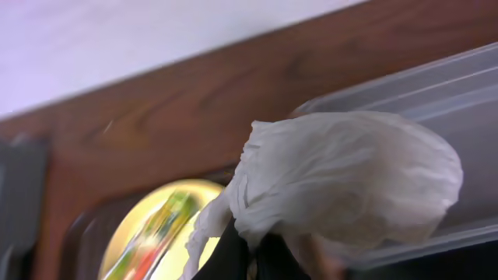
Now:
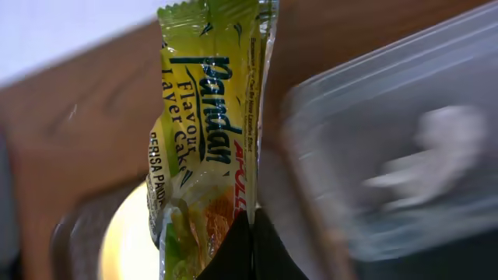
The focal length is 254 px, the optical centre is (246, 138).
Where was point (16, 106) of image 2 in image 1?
[65, 119]
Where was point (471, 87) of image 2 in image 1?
[468, 130]
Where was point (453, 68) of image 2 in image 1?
[449, 111]
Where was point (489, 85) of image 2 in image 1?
[485, 130]
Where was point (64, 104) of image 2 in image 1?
[102, 120]
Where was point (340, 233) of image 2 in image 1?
[335, 259]
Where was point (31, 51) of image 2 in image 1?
[87, 75]
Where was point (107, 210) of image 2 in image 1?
[119, 214]
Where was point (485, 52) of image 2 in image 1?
[479, 100]
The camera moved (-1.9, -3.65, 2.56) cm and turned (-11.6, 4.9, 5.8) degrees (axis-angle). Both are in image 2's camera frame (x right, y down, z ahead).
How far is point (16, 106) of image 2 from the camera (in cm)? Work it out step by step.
Same point in image 1: (65, 119)
Lens distortion: small
Without the rotation = (65, 119) rotated by (11.6, -4.9, -5.8) degrees = (20, 84)
Shift in y = 84 - 106 = -22 px
Pixels from centre = 84 - 138 = -54 px
Depth = (focal length × move down - pixels from centre × move ahead) / shift = (254 × (-3.65) - (-54) × 2.56) / (-22) = (-927.1 - (-138.24)) / (-22) = -788.86 / (-22) = 35.9 cm
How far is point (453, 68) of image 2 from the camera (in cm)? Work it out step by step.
Same point in image 1: (449, 111)
Lens distortion: small
Without the rotation = (449, 111) rotated by (11.6, -4.9, -5.8) degrees = (418, 41)
Shift in x = 418 - 453 = -35 px
Pixels from centre = 418 - 246 = 172 px
Depth = (focal length × move right - pixels from centre × move ahead) / shift = (254 × (-1.9) - 172 × 2.56) / (-35) = (-482.6 - 440.32) / (-35) = -922.92 / (-35) = 26.4 cm
